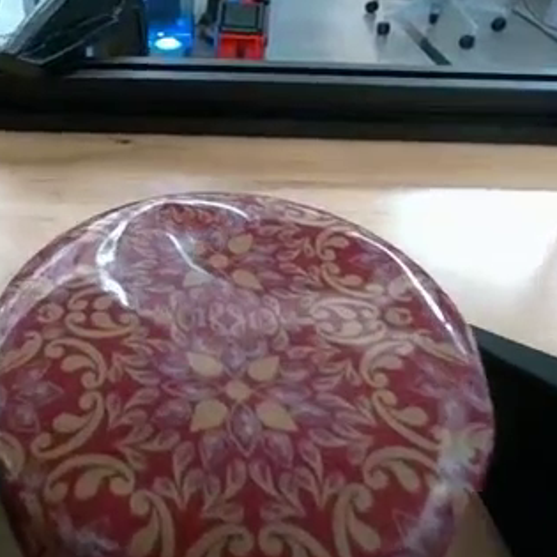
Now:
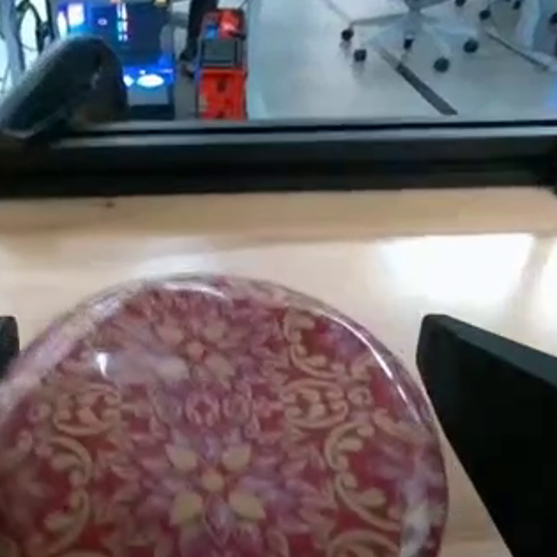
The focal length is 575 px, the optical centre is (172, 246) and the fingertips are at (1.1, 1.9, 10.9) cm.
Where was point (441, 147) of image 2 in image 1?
[479, 99]
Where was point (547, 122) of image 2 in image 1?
out of view
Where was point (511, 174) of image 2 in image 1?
[550, 133]
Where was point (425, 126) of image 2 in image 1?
[464, 76]
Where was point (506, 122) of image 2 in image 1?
[552, 76]
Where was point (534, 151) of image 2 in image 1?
out of view
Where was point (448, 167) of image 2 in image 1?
[484, 121]
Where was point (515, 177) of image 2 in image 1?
[554, 136]
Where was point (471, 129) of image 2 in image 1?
[513, 82]
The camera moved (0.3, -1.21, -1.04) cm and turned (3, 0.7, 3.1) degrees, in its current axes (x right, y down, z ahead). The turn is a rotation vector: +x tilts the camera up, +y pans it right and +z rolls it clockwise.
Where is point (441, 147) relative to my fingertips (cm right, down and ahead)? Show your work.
In image 1: (479, 99)
Lens distortion: small
Corrected for the turn = (479, 99) rotated by (-3, -0.7, -3.1) degrees = (459, 116)
Shift in y = 116 - 147 = -31 px
Pixels from centre = 116 - 246 = -130 px
Depth = (focal length · move down - pixels from centre · move ahead) / shift = (575 · (-1.21) - (-130) · (-1.04)) / (-31) = (-695.75 - 135.2) / (-31) = -830.95 / (-31) = 26.8 cm
Right of the camera = (x - centre x) · depth / focal length = (441 - 172) · 26.8 / 575 = 12.5 cm
Down from the camera = (y - centre y) · depth / focal length = (147 - 246) · 26.8 / 575 = -4.6 cm
Offset = (right, down, depth) - fingertips = (12.5, -4.6, 26.8) - (1.1, 1.9, 10.9) = (11.4, -6.5, 15.9) cm
Between the fingers? no
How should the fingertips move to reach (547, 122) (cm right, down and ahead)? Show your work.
In image 1: out of view, so can't triangulate
Depth by eye ≈ 26.7 cm
Right of the camera ≈ 17.6 cm
Down from the camera ≈ -5.8 cm
Offset = (right, down, depth) - fingertips = (17.6, -5.8, 26.7) - (1.1, 1.9, 10.9) = (16.5, -7.7, 15.8) cm
Between the fingers? no
